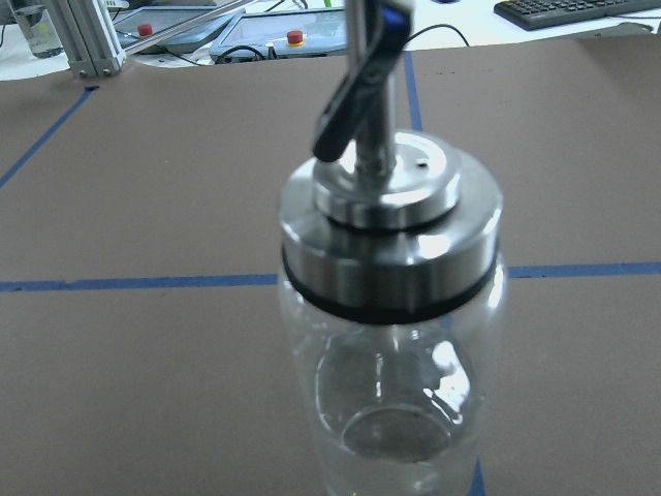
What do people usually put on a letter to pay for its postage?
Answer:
A stamp
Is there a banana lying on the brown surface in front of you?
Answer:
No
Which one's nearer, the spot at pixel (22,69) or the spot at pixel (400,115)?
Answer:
The spot at pixel (400,115)
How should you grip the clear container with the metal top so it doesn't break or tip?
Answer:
Gently around its body, keeping it upright
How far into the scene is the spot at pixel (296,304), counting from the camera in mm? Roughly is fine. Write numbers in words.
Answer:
One hundred fifteen millimetres
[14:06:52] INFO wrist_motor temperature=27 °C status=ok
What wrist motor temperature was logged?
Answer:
27 °C
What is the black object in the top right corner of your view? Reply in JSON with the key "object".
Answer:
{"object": "keyboard"}
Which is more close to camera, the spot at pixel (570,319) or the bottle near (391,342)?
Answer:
The bottle near (391,342)
